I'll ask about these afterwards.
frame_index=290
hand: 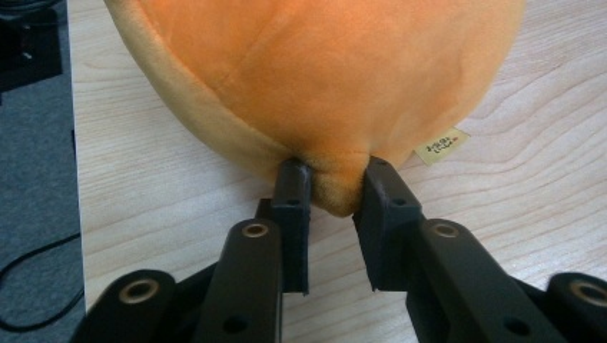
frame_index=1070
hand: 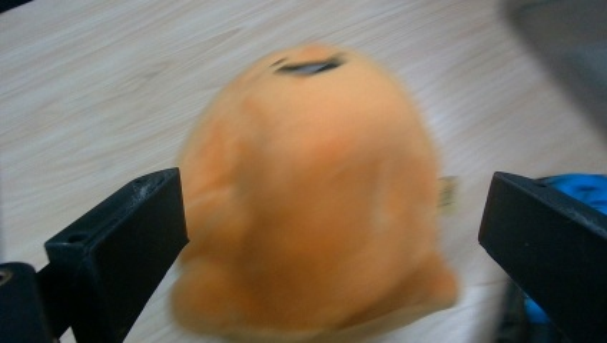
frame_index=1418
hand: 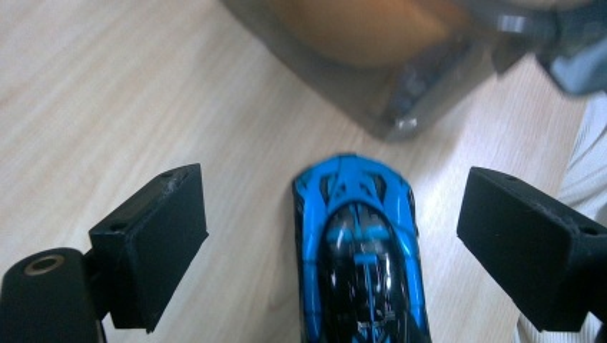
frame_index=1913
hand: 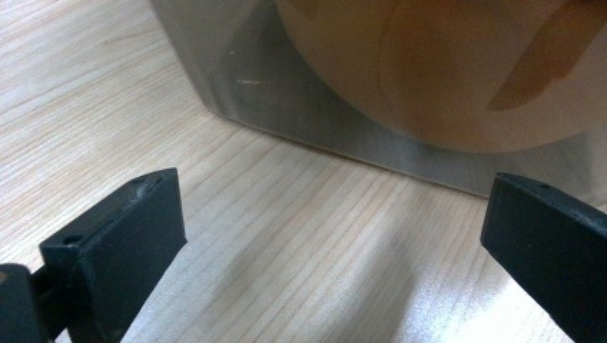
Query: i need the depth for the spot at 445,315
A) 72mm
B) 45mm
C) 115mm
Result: C)
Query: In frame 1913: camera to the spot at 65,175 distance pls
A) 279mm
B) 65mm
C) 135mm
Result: C)
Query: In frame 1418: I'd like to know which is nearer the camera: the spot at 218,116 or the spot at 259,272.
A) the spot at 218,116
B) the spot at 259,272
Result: B)
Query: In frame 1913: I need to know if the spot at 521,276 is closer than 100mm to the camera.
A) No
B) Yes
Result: B)
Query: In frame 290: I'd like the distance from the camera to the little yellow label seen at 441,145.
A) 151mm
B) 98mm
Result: A)
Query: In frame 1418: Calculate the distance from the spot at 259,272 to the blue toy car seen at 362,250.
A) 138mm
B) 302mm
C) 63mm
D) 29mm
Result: C)
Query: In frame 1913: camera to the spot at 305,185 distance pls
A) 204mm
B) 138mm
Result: B)
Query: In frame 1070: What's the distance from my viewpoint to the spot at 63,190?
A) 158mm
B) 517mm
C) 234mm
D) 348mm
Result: C)
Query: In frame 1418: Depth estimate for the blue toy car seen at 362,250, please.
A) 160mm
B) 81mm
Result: A)
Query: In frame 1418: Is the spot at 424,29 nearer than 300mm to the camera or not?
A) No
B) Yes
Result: B)
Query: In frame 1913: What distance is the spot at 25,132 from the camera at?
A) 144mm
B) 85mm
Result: A)
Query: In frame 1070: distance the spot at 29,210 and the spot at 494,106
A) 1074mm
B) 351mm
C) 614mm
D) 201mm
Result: B)
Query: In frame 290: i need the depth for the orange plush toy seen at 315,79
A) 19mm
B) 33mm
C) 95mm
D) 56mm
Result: C)
